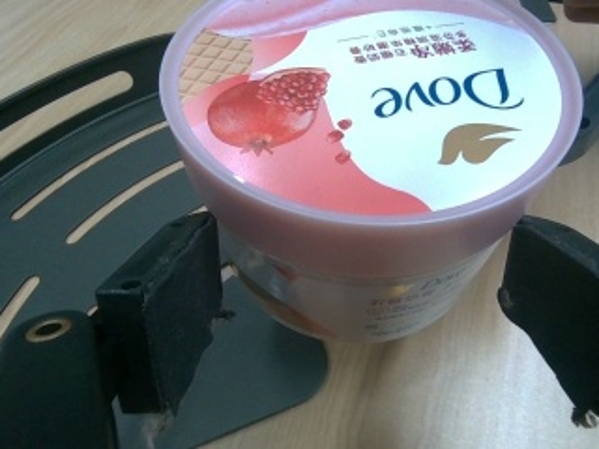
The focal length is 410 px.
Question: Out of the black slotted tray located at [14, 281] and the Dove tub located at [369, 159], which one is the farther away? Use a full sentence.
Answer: Between the Dove tub located at [369, 159] and the black slotted tray located at [14, 281], the one that lies farther from the camera is the black slotted tray.

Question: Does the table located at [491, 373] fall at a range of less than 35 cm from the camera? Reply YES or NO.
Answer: YES.

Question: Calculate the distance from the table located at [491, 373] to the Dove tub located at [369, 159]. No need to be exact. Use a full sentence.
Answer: The estimated distance from the Dove tub located at [369, 159] to the table located at [491, 373] is 13 cm.

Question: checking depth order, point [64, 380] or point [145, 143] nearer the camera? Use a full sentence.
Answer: Of point [64, 380] and point [145, 143], nearest the camera position is point [64, 380].

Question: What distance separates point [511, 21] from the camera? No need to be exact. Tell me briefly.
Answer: Point [511, 21] sits 9 cm from the camera.

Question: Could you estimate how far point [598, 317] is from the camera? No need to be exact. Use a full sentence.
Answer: Relative to the camera, point [598, 317] sits at a depth of 6 cm.

